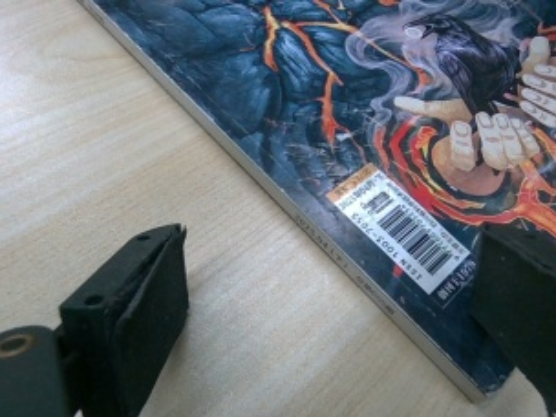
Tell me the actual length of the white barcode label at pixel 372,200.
4.0 centimeters
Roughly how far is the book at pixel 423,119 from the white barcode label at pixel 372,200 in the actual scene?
4.0 centimeters
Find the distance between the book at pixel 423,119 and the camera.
13.6 centimeters
